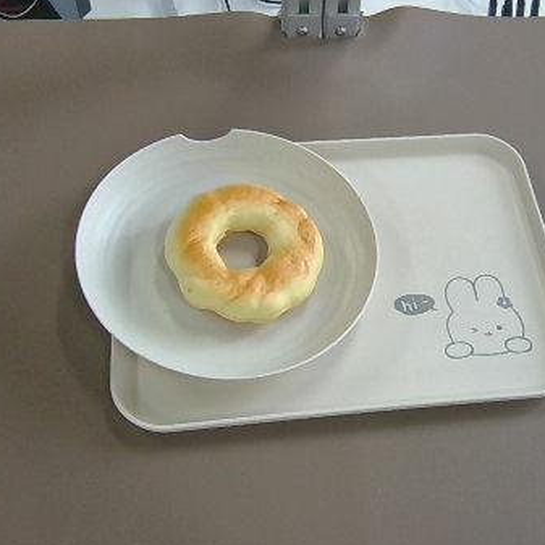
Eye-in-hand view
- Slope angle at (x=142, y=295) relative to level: 10°
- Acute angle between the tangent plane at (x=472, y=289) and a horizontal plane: 0°
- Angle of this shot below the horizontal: 58°
